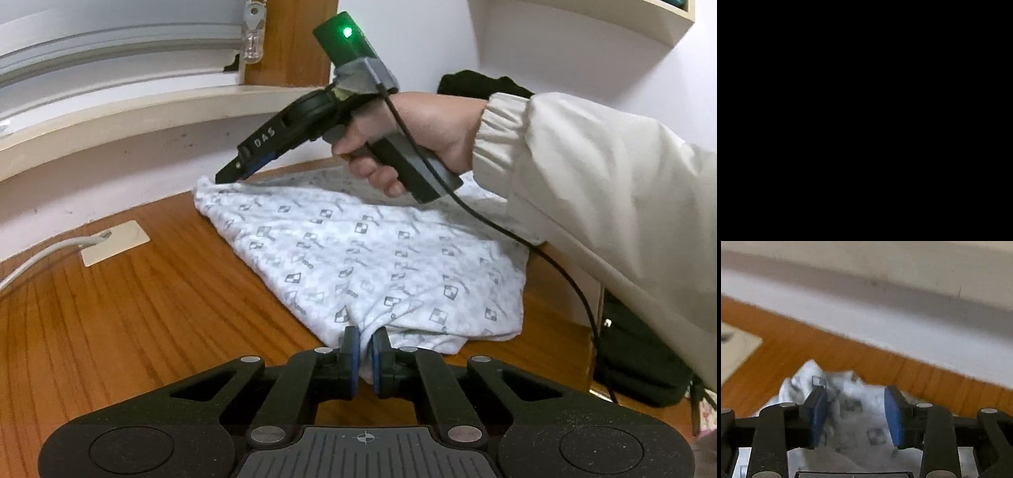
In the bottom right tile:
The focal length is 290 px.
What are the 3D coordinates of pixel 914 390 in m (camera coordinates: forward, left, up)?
(0.198, -0.032, -0.021)

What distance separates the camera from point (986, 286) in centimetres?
12.1

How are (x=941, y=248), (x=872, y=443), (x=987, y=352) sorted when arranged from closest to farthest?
(x=941, y=248) < (x=872, y=443) < (x=987, y=352)

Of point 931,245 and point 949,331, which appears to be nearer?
point 931,245

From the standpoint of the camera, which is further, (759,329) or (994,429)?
(759,329)

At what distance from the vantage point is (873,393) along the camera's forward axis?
6.25 inches

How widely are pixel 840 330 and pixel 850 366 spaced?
0.042m

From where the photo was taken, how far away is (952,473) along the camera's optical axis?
63mm

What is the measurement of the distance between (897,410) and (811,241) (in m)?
0.096

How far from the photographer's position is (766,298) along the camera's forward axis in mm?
276

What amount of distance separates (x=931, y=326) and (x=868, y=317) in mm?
52

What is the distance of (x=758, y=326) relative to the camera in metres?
0.257

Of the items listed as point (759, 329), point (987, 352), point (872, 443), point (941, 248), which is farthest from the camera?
point (759, 329)

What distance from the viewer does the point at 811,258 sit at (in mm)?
153

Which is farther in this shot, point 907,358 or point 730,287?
point 730,287

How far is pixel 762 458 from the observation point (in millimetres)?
66

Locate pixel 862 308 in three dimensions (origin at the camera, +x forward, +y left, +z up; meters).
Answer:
(0.237, 0.004, 0.040)

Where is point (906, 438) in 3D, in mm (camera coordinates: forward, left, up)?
(99, -13, -27)

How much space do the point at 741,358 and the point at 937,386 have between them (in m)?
0.153

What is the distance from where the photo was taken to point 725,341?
24.6cm

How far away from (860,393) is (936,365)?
0.248 feet

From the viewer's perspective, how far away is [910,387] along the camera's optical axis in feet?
0.656
